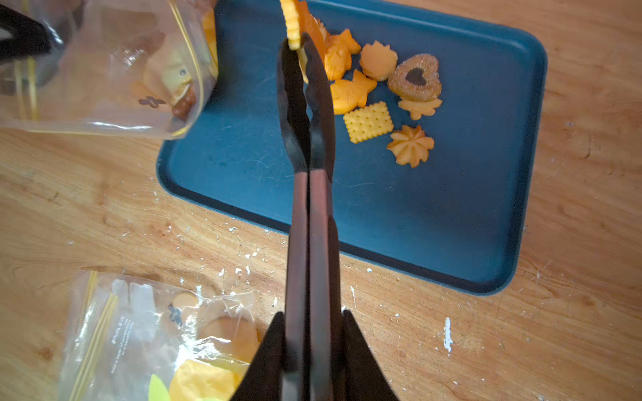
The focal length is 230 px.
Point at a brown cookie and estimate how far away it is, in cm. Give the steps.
Location: (413, 81)
Edge pixels: (387, 82), (438, 75)
Size in pixels = √((438 − 387)² + (82 − 75)²) = 51 px
Actual size ≈ 5.0 cm
Depth = focal length × actual size / size in pixels = 230 × 5.0 / 51 = 22.5 cm
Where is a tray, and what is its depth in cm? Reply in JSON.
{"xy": [431, 220], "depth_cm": 23.2}
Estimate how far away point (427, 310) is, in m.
0.224
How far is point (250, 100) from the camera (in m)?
0.264
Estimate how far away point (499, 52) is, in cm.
25.6
